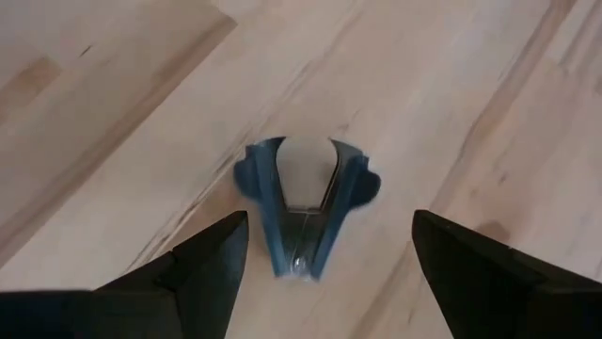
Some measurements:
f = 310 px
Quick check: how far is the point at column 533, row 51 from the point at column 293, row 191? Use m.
0.153 m
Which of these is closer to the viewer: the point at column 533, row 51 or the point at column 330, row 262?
The point at column 330, row 262
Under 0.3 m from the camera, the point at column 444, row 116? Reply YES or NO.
YES
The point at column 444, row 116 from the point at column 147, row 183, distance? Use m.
0.144 m
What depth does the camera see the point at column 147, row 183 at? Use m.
0.133 m
